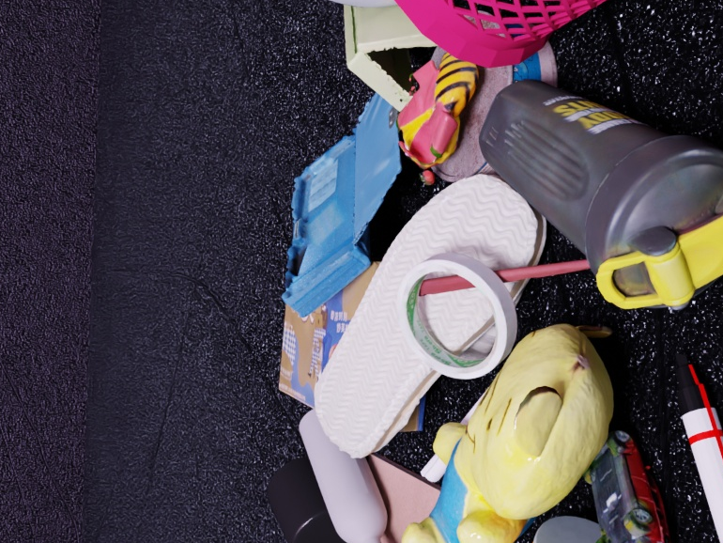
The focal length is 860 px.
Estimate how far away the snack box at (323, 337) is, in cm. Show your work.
Edge pixels: (285, 308), (423, 429)
Real size parallel to the image plane ~ 17.9 cm
Size in pixels = sqrt((423 - 285)**2 + (429 - 308)**2) = 184 px
Depth = focal length * real size / size in pixels = 860 * 17.9 / 184 = 83.7 cm
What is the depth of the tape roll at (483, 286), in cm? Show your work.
Edge pixels: (458, 254), (458, 379)
Real size parallel to the image plane ~ 9.0 cm
Size in pixels = 379 - 254 = 125 px
Depth = focal length * real size / size in pixels = 860 * 9.0 / 125 = 61.9 cm
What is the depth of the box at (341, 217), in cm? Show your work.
Edge pixels: (375, 94), (304, 315)
Real size parallel to the image plane ~ 21.8 cm
Size in pixels = sqrt((375 - 304)**2 + (315 - 94)**2) = 232 px
Depth = focal length * real size / size in pixels = 860 * 21.8 / 232 = 80.8 cm
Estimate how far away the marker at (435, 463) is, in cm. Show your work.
Edge pixels: (484, 395), (420, 475)
Real size parallel to the image plane ~ 8.5 cm
Size in pixels = sqrt((484 - 420)**2 + (475 - 395)**2) = 102 px
Depth = focal length * real size / size in pixels = 860 * 8.5 / 102 = 71.7 cm
